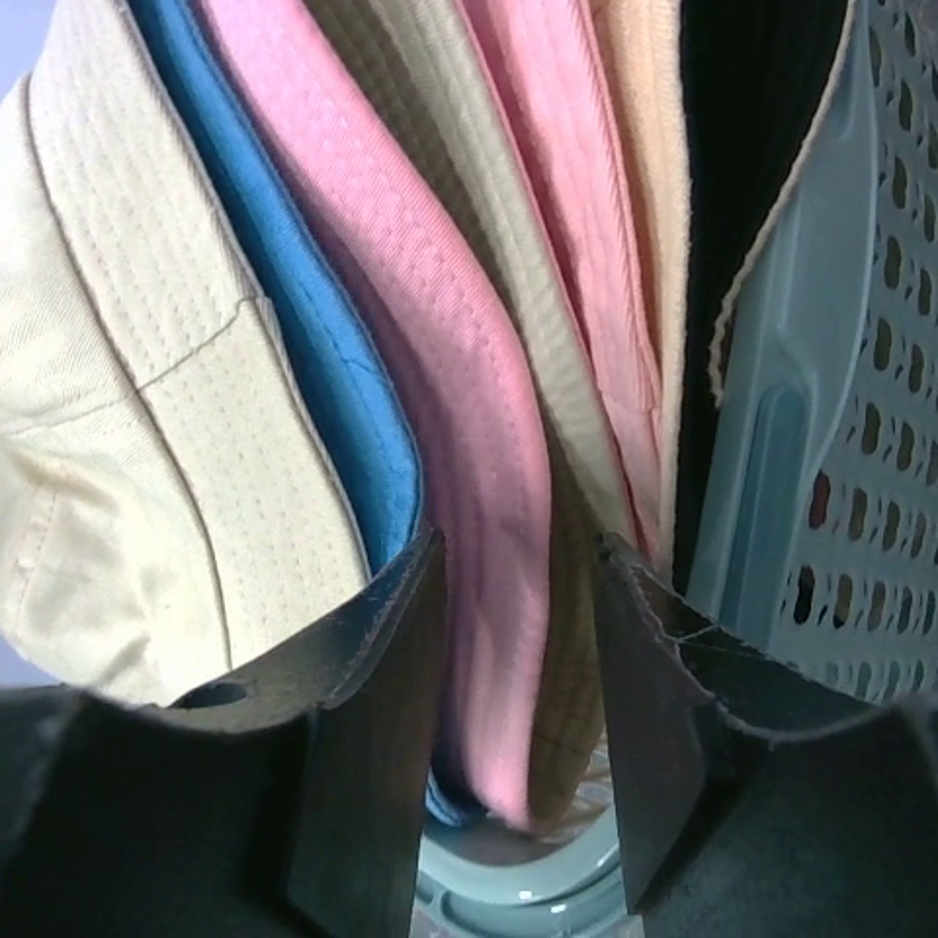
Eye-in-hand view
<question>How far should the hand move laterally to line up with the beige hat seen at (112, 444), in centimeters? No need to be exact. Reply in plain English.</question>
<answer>Measured sideways from the fingers, the position of the beige hat seen at (112, 444) is 10 centimetres to the left.</answer>
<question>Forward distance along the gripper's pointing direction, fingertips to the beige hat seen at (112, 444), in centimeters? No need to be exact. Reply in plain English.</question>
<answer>Looking down the gripper's axis, the fingertips are behind the beige hat seen at (112, 444) by 4 centimetres.</answer>
